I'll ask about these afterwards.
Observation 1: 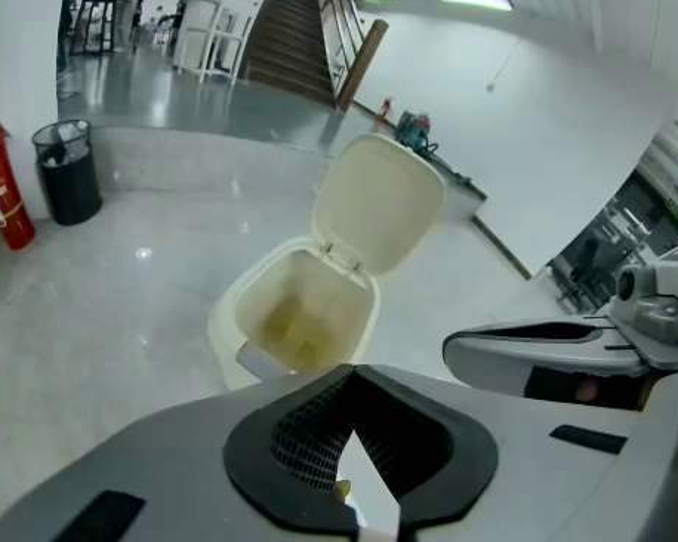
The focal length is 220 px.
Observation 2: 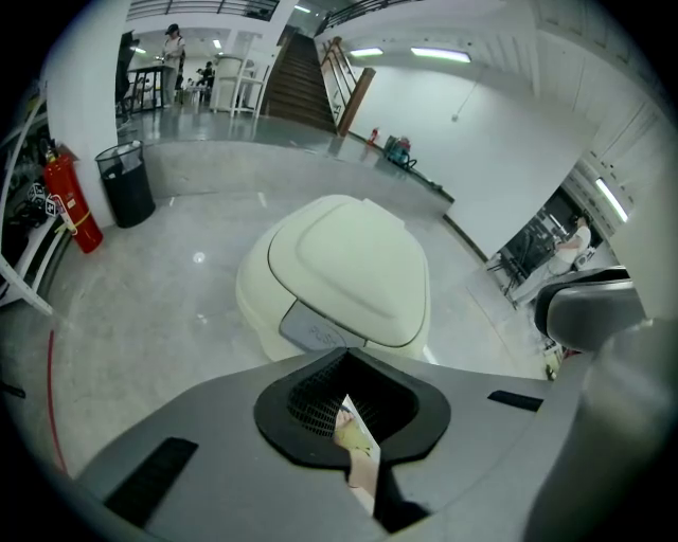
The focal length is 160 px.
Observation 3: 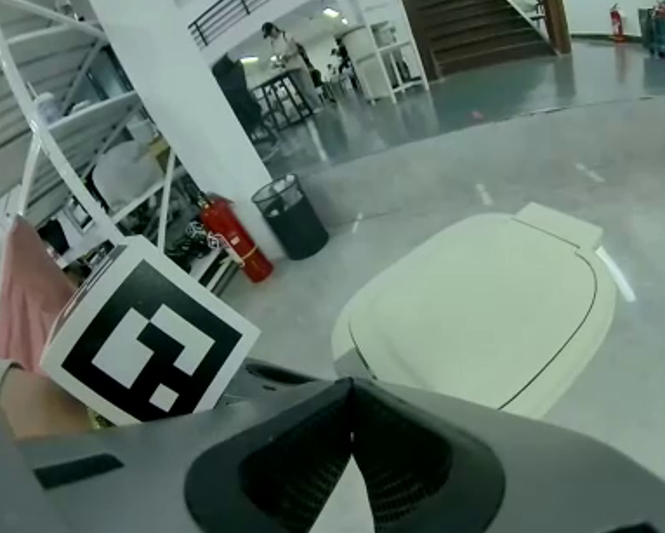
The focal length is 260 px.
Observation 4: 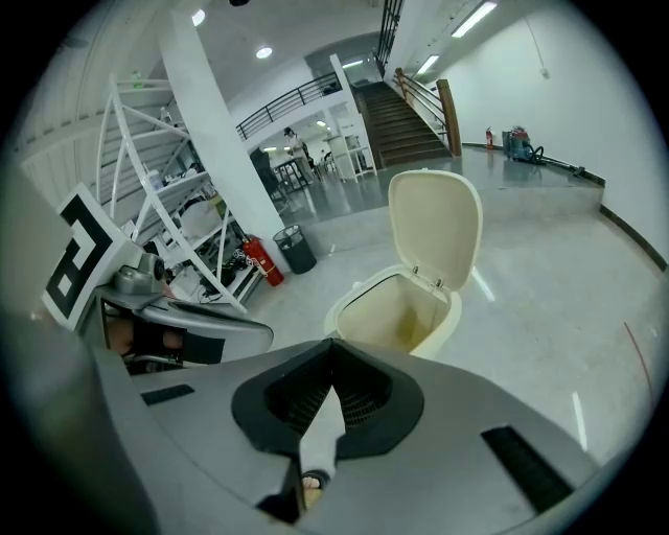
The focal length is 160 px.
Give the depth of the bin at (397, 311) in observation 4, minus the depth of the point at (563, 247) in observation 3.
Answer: 0.31 meters
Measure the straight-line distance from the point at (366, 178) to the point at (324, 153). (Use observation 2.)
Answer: 0.41 meters
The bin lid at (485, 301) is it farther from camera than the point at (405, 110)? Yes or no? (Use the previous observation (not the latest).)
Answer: No
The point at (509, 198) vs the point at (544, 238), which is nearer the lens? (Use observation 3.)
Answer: The point at (544, 238)
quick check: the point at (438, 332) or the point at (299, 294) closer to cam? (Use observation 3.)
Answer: The point at (438, 332)
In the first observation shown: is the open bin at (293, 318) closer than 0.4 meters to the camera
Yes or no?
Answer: No
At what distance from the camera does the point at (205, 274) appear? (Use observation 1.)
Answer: 0.71 meters
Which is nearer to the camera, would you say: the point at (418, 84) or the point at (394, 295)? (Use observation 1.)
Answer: The point at (394, 295)
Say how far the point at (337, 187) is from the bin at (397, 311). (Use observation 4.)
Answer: 2.04 meters
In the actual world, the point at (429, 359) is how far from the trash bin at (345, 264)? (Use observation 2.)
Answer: 0.72 meters
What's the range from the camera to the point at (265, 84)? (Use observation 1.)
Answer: 2.04 meters
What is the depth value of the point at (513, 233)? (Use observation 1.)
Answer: 2.21 meters
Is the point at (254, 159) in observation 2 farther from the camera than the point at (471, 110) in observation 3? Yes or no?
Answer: No
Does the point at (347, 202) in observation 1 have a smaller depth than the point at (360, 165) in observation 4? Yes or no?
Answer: Yes
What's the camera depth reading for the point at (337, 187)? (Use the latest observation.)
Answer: 2.11 meters
